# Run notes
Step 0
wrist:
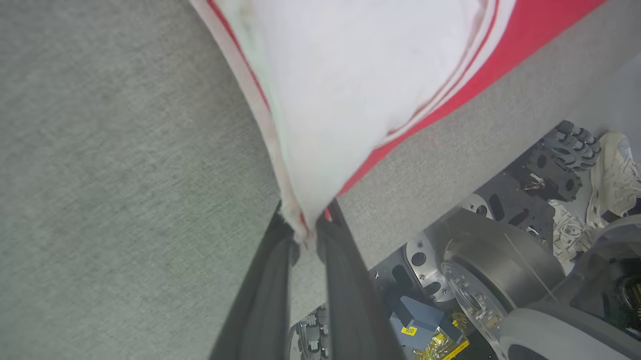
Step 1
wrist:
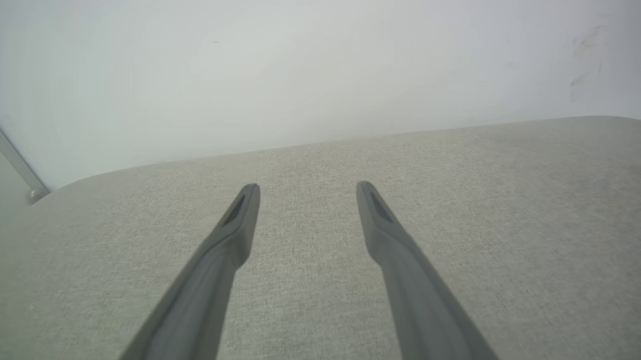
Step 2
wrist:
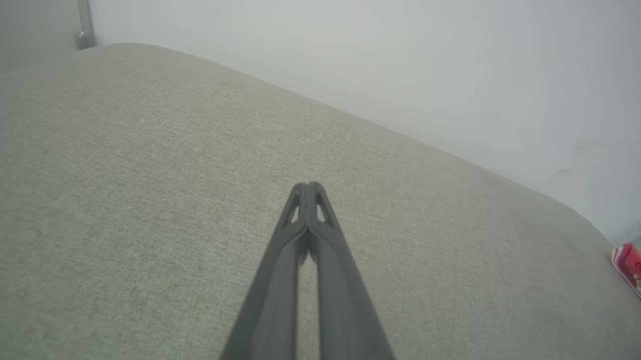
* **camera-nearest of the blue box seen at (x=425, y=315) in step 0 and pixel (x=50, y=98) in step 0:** Pixel (x=50, y=98) in step 0.
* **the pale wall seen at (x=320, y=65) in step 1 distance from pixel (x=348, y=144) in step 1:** 9 in.
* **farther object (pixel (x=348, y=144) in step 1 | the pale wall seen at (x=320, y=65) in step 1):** The pale wall seen at (x=320, y=65) in step 1.
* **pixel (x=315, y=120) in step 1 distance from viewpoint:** 23 in.
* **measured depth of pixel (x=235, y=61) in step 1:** 20 in.
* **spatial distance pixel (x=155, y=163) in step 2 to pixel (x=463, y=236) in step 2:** 14 in.
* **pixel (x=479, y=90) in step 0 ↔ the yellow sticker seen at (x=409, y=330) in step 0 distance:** 20 in.
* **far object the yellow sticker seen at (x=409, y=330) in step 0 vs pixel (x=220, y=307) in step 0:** The yellow sticker seen at (x=409, y=330) in step 0.
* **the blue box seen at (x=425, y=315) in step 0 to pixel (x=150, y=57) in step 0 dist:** 23 in.
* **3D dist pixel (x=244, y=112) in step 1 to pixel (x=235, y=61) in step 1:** 4 in.
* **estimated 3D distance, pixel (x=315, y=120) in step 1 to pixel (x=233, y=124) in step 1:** 8 in.
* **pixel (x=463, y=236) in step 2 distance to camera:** 12 in.
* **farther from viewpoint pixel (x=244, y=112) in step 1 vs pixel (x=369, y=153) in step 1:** Pixel (x=244, y=112) in step 1.
